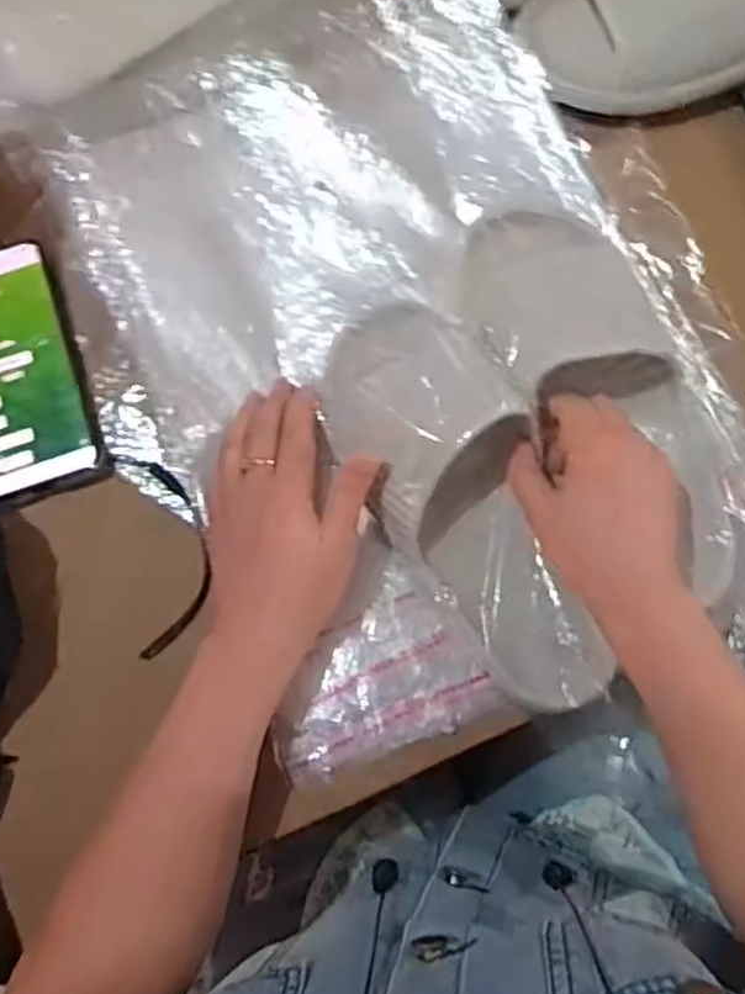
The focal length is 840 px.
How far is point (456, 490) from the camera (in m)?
0.448
